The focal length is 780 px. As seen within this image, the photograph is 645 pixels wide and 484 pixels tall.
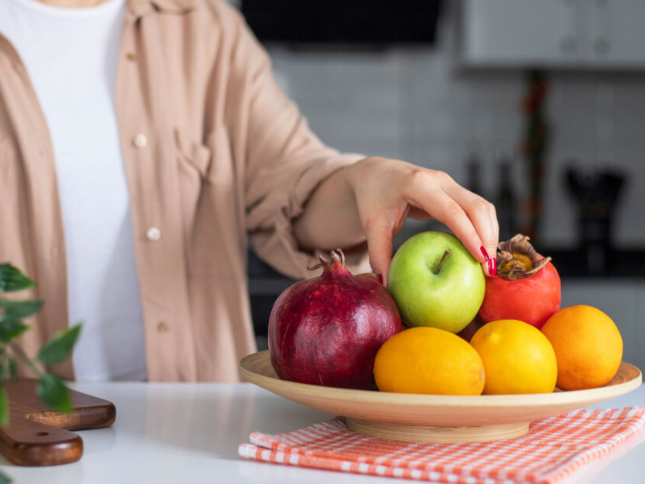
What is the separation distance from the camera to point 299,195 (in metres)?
1.14

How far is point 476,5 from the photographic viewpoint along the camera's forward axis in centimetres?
291

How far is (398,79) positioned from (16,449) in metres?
2.74

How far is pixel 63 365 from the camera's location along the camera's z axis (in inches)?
45.9

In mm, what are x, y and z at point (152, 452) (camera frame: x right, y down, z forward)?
(-144, 178, 660)

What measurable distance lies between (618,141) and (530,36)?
647 millimetres

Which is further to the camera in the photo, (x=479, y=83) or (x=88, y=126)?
(x=479, y=83)

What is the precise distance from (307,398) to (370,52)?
105 inches

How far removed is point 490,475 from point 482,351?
0.11 meters

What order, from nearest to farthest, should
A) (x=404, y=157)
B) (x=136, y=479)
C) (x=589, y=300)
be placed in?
(x=136, y=479) → (x=589, y=300) → (x=404, y=157)

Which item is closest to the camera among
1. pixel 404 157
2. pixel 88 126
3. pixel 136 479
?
pixel 136 479

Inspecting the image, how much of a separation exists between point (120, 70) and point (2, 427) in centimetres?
73

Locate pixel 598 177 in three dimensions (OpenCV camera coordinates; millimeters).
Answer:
(1091, -255, 3137)

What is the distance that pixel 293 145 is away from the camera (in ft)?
4.15

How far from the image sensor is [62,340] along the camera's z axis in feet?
1.18

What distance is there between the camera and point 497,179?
3.22 meters

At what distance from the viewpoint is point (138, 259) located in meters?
1.22

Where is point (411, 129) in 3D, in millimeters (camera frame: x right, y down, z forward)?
(363, -456, 3203)

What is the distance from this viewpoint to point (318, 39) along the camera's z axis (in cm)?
297

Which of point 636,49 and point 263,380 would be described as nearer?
point 263,380

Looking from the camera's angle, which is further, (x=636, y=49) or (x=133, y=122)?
(x=636, y=49)

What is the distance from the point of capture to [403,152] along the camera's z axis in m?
3.21

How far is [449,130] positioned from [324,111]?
20.4 inches
